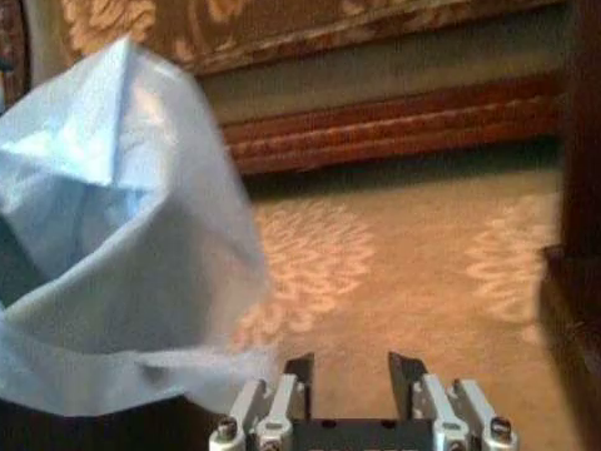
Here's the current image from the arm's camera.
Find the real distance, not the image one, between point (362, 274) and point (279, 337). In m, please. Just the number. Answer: 0.162
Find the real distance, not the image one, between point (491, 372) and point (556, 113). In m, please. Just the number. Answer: 0.455
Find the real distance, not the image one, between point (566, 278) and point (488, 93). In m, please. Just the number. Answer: 0.391
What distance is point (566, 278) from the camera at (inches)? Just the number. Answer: 16.6
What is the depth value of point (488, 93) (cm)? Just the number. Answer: 73.5
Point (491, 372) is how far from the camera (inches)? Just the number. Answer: 17.7
